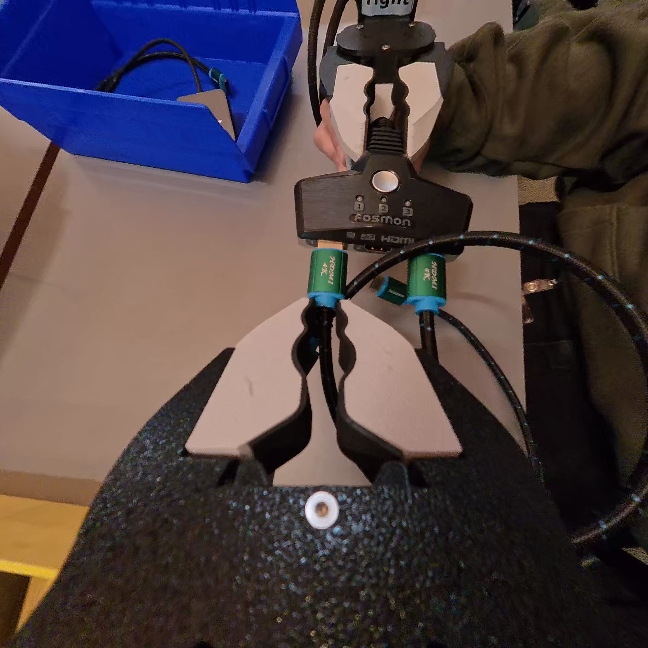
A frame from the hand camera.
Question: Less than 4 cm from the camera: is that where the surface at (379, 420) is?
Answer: No

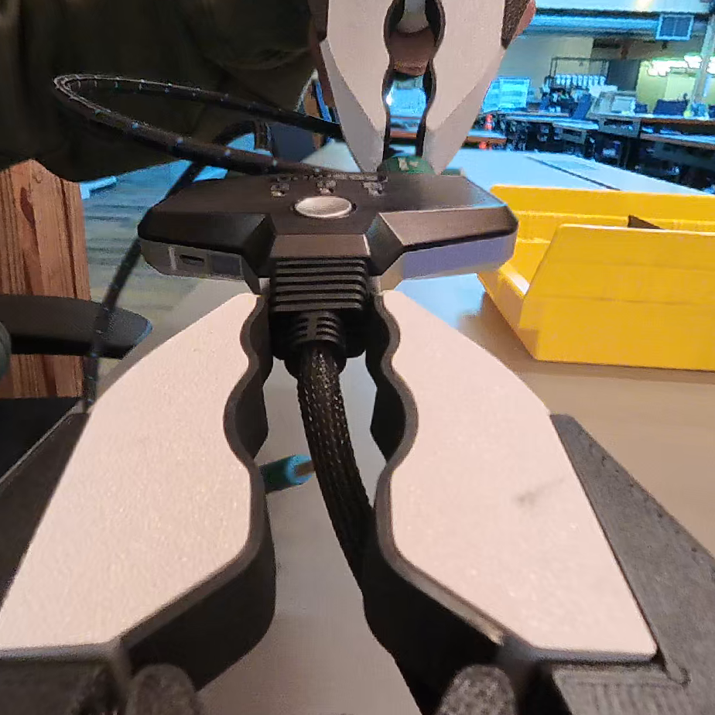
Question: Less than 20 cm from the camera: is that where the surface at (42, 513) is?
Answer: Yes

